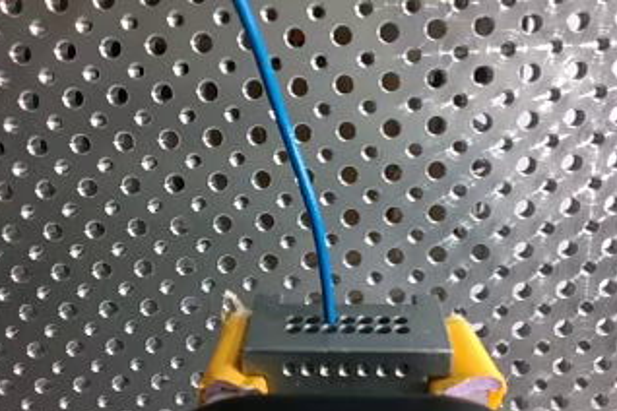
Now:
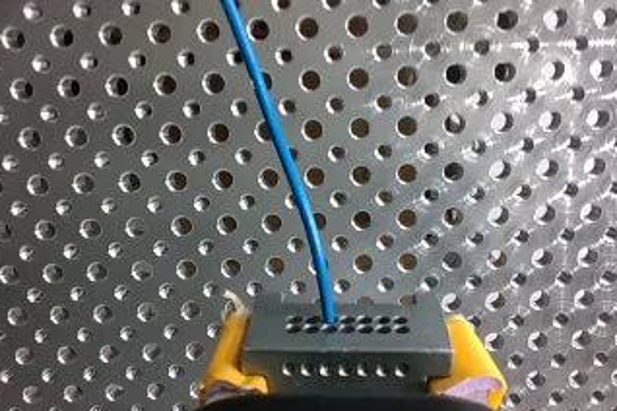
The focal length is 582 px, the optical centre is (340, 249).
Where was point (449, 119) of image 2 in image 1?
[476, 117]
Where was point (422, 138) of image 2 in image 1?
[450, 137]
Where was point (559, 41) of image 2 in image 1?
[582, 42]
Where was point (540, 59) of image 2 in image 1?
[564, 59]
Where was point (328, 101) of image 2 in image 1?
[361, 103]
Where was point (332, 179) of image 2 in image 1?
[365, 177]
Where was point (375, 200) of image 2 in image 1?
[406, 196]
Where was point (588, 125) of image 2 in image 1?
[611, 121]
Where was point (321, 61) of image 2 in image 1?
[353, 64]
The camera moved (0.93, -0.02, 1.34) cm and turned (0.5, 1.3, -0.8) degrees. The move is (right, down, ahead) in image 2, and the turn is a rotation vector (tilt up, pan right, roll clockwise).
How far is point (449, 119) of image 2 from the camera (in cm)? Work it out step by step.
In image 1: (476, 117)
Lens distortion: small
Corrected for the turn = (476, 117) rotated by (-0.5, -1.3, 0.8) degrees = (464, 125)
Parallax in x = 464 − 449 = 15 px
Pixels from centre = 464 − 340 = 124 px
Depth = (focal length × move right − pixels from centre × move ahead) / parallax = (582 × 0.93 − 124 × 1.34) / 15 = (541.26 − 166.16) / 15 = 375.1 / 15 = 25.0 cm
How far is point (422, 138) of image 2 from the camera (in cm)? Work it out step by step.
In image 1: (450, 137)
Lens distortion: small
Corrected for the turn = (450, 137) rotated by (-0.5, -1.3, 0.8) degrees = (438, 144)
Parallax in x = 438 − 422 = 16 px
Pixels from centre = 438 − 340 = 98 px
Depth = (focal length × move right − pixels from centre × move ahead) / parallax = (582 × 0.93 − 98 × 1.34) / 16 = (541.26 − 131.32) / 16 = 409.94 / 16 = 25.6 cm
